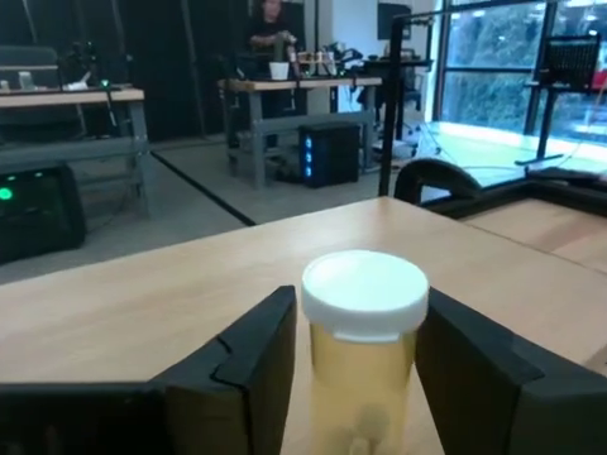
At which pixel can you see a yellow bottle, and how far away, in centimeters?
(362, 341), 8.4 centimeters

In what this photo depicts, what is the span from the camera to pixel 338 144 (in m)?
3.29

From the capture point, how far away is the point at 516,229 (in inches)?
15.11

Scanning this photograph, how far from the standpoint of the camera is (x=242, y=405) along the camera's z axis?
0.184ft

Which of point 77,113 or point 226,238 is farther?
point 77,113

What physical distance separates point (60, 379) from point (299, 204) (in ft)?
9.28

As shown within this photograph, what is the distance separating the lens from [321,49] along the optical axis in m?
3.44

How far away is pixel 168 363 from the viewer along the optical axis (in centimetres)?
15.2

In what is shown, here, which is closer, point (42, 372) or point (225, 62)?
point (42, 372)

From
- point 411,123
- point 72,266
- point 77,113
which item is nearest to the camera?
point 72,266

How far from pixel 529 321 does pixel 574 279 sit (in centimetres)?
5.1

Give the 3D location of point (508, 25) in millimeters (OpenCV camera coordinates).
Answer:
(2177, -2137, 4275)

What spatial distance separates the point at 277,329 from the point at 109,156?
2.73m

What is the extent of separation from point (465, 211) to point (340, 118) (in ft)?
10.58

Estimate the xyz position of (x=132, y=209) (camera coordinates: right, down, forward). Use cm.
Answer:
(-120.6, -12.8, 290.5)

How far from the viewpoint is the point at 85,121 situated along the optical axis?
253.7 cm

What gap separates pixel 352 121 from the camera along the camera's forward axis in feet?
11.18

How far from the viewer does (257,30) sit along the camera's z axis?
3539 mm
